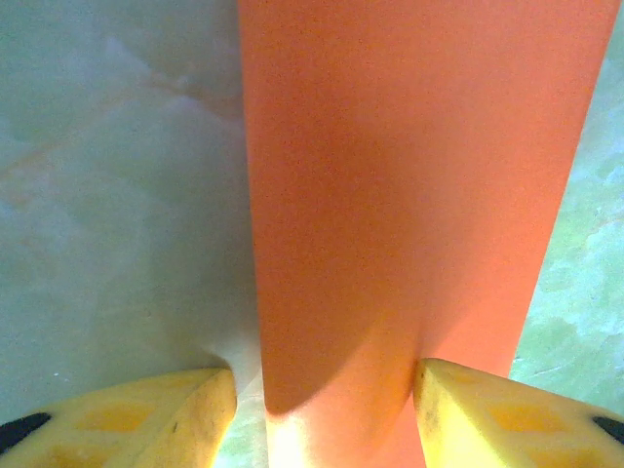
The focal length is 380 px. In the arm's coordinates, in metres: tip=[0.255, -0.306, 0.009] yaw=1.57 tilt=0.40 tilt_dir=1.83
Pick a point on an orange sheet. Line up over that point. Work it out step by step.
Orange sheet: pixel (414, 126)
Spot straight below the gripper: (316, 353)
Gap right in the picture ≈ 0.021 m
Gap up in the picture ≈ 0.054 m
Picture right, in the arm's axes = (cos(yaw), sin(yaw)) = (cos(1.57), sin(1.57)) = (0.001, 1.000)
Picture up, in the arm's axes = (-sin(yaw), cos(yaw)) = (-1.000, 0.001)
Move = gap right · picture right + gap up · picture up = 0.021 · (0.001, 1.000) + 0.054 · (-1.000, 0.001) = (-0.054, 0.021) m
Target = tip + move = (0.255, -0.306) + (-0.054, 0.021) = (0.201, -0.285) m
Distance to move = √((-0.054)² + 0.021²) = 0.058 m
Already lined up (within 0.02 m)? 0.058 ≥ 0.02, so no
